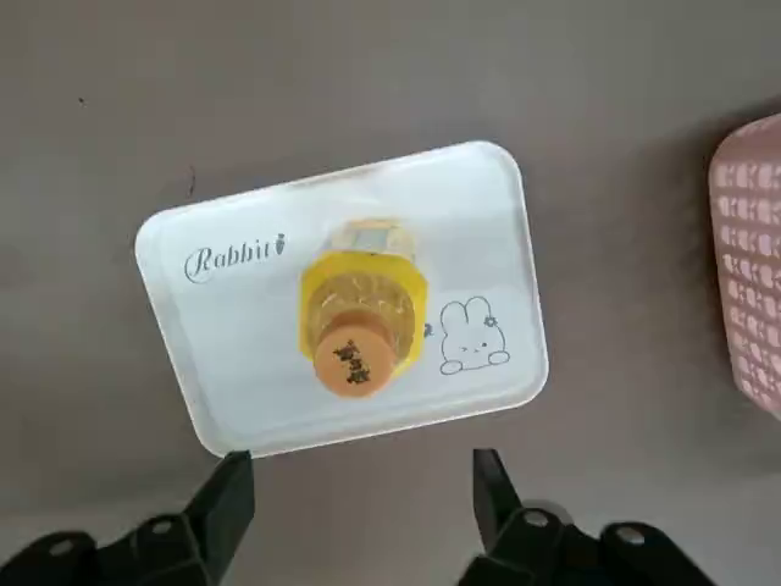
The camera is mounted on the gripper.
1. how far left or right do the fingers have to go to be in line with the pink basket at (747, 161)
Right by 24.4 cm
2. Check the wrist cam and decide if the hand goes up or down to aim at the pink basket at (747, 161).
Up
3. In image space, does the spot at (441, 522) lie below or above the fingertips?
Below
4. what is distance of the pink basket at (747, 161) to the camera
31.1 cm
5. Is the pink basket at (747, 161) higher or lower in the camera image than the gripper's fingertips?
Higher
